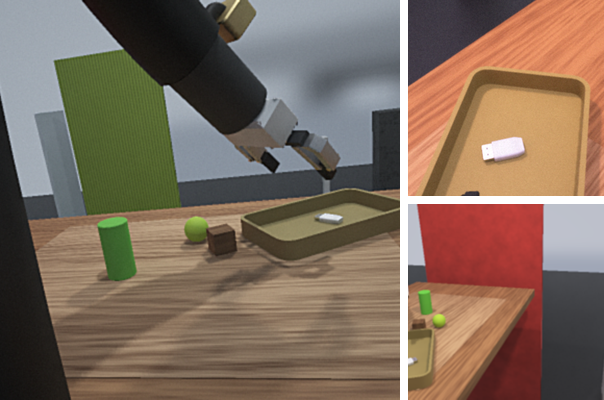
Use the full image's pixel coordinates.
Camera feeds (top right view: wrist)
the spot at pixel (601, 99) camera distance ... 31.4 cm
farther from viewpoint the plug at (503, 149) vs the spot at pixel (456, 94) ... The spot at pixel (456, 94)
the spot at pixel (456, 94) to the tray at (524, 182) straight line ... 12.6 cm
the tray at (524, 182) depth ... 25.9 cm
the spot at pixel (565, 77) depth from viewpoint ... 30.3 cm
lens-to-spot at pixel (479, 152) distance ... 28.2 cm
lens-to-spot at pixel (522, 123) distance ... 29.9 cm
